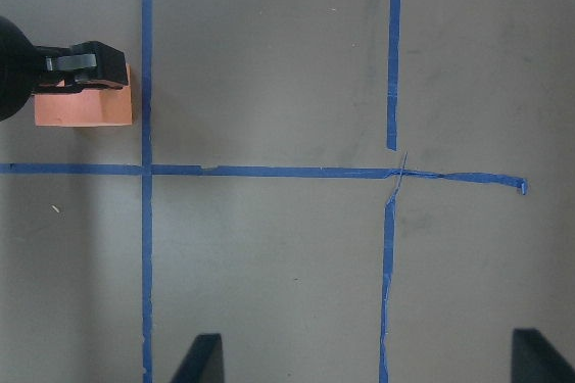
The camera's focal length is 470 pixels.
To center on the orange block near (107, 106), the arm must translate left.
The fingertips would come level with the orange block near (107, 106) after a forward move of 10.6 inches.
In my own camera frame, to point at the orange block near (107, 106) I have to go up.
